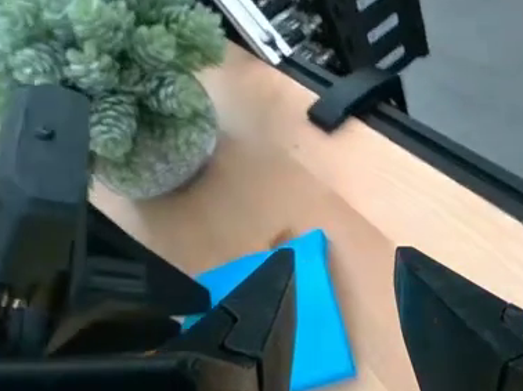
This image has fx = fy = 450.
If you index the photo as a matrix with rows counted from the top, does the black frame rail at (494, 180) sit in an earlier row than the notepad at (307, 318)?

yes

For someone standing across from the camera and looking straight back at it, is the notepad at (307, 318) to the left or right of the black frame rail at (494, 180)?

right

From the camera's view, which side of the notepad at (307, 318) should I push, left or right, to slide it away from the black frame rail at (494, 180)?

right

